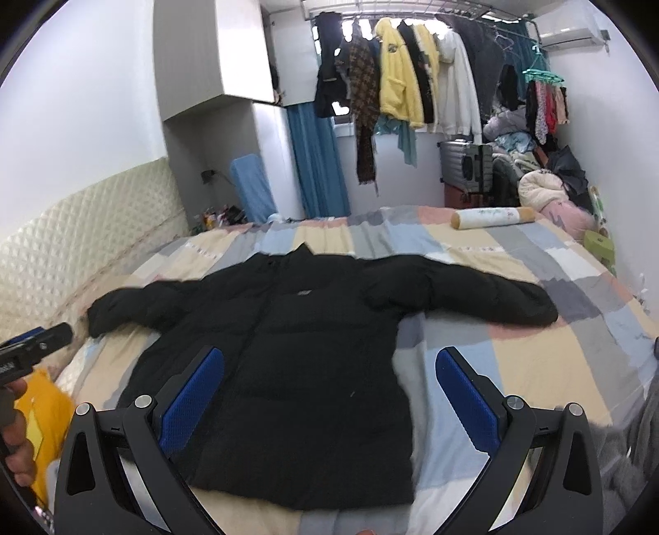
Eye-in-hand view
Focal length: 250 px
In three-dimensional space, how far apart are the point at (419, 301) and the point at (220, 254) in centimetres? 78.2cm or so.
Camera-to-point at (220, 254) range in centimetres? Estimated at 95.2cm.
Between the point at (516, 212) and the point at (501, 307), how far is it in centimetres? I get 65.3cm.
